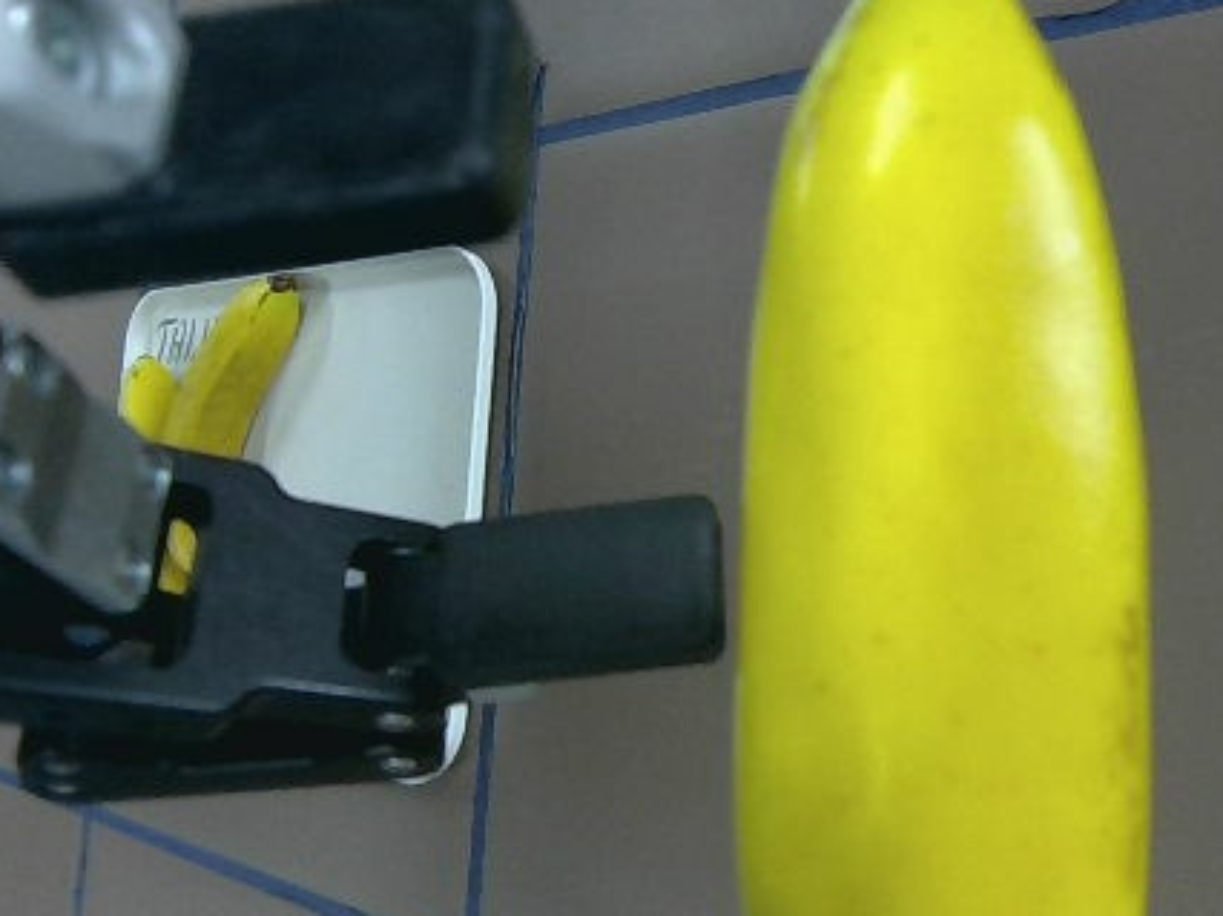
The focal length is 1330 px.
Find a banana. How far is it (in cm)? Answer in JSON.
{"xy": [943, 687], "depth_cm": 12.0}
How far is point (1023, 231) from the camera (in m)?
0.129
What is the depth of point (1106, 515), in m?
0.127
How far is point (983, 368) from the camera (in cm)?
12.5
